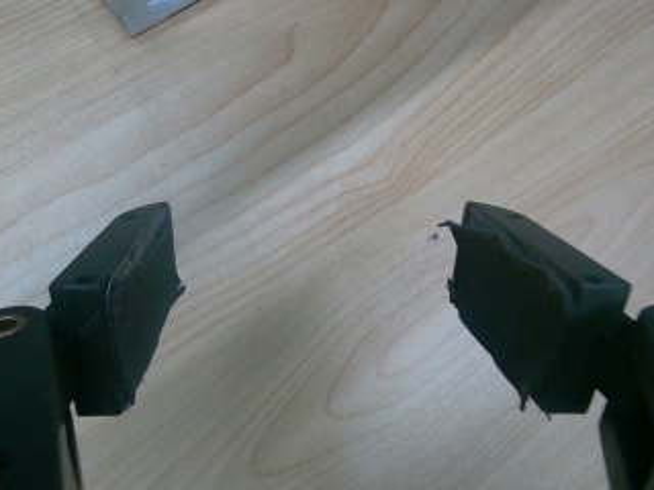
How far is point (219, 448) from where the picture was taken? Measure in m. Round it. Somewhere near 0.14 m.
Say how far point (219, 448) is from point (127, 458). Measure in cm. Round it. About 3 cm apart.
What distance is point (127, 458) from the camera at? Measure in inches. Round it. It's 5 in away.
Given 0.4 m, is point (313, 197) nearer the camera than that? yes
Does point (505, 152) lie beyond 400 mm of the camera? no
